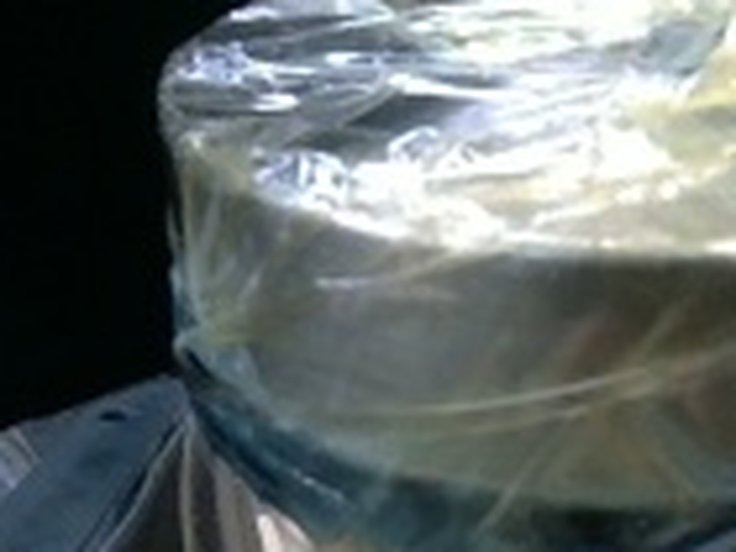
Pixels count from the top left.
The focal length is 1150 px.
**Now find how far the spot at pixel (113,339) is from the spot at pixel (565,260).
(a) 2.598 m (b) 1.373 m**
b

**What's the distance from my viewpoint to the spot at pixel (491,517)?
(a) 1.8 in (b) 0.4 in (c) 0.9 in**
a

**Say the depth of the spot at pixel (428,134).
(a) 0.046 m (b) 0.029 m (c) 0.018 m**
a

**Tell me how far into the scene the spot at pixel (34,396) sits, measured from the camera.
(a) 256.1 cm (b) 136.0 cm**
b

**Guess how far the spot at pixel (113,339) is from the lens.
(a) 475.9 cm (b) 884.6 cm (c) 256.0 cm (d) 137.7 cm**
d

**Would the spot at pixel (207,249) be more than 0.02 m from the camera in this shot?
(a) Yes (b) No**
a

